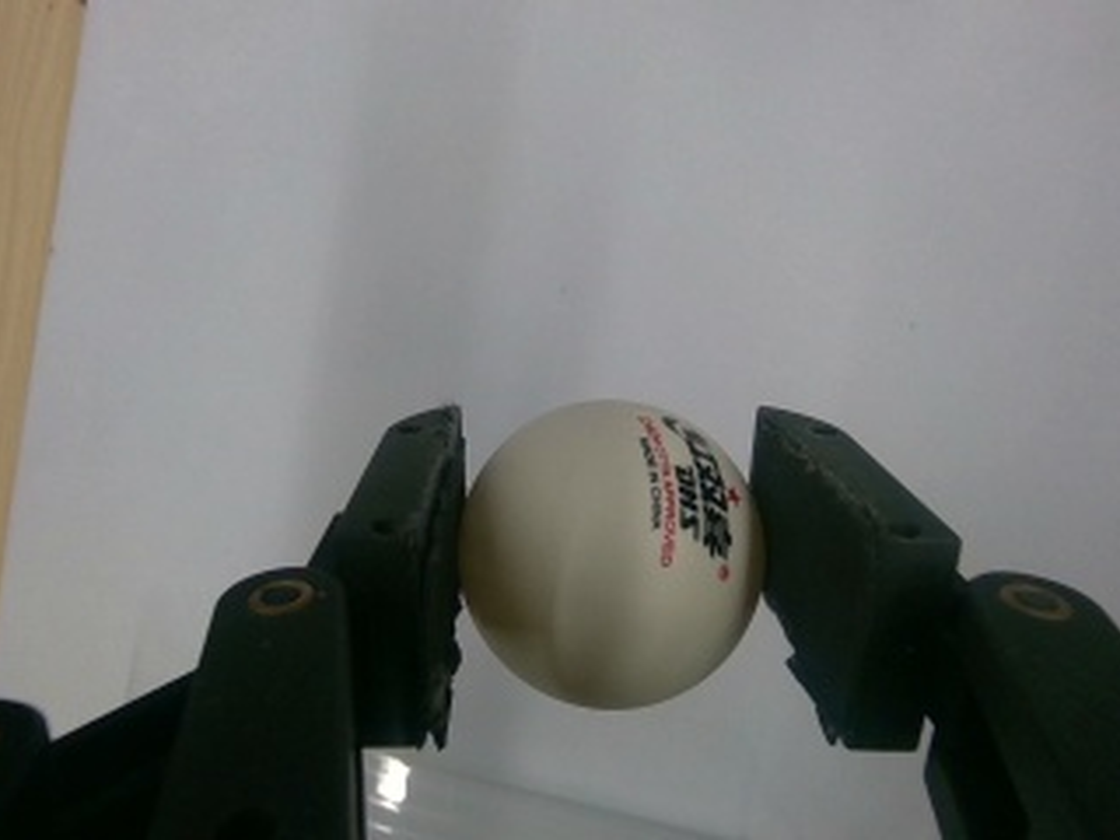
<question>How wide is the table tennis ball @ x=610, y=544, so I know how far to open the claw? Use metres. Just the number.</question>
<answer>0.033</answer>
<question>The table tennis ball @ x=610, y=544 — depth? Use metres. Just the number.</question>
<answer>0.075</answer>
